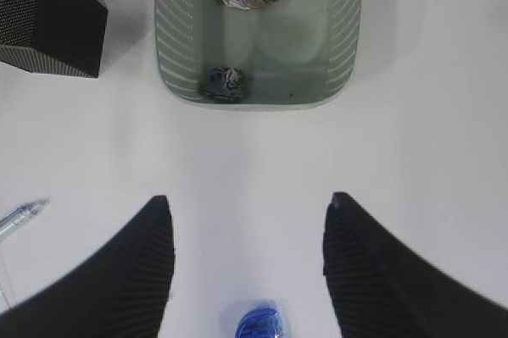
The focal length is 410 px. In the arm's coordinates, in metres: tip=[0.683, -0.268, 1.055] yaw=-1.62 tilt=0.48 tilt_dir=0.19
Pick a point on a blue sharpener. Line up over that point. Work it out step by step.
Blue sharpener: at (258, 325)
Where the gripper would land: (274, 157)
Offset right in the picture: about -0.014 m
Offset up in the picture: about -0.142 m
Picture right, in the arm's axes = (cos(yaw), sin(yaw)) = (cos(-1.62), sin(-1.62)) = (-0.049, -0.999)
Picture up, in the arm's axes = (-sin(yaw), cos(yaw)) = (0.999, -0.049)
Move = offset right * picture right + offset up * picture up = -0.014 * (-0.049, -0.999) + (-0.142) * (0.999, -0.049) = (-0.141, 0.021) m
Target = tip + move = (0.683, -0.268) + (-0.141, 0.021) = (0.542, -0.247) m
Distance to move = sqrt((-0.141)^2 + 0.021^2) = 0.143 m
Lined up to begin with (within 0.02 m)? 0.143 >= 0.02, so no
